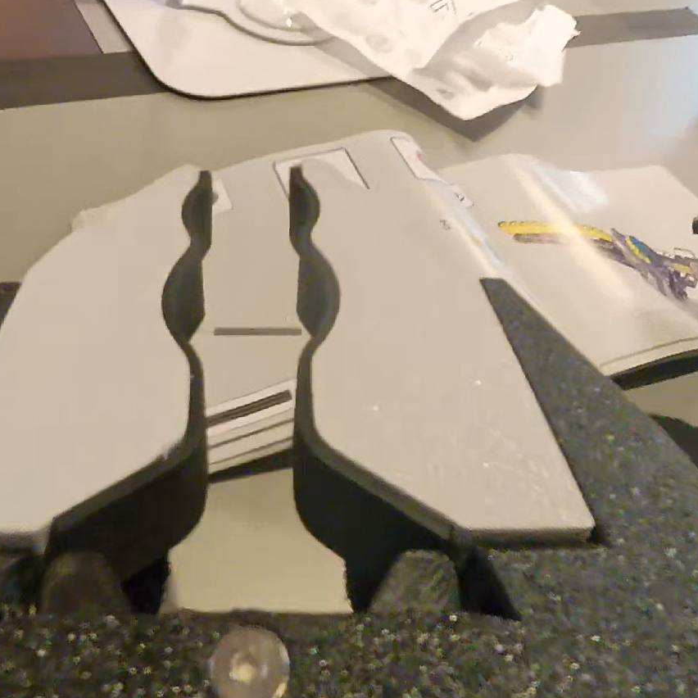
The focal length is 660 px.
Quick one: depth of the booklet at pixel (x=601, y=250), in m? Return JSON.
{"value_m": 0.32}
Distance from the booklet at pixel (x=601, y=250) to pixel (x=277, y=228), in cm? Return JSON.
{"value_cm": 16}
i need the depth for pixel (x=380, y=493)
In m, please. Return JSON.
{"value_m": 0.07}
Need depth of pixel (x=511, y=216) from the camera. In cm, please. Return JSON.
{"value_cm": 32}
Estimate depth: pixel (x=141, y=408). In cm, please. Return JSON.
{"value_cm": 8}
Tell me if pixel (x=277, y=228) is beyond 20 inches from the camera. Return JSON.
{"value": false}
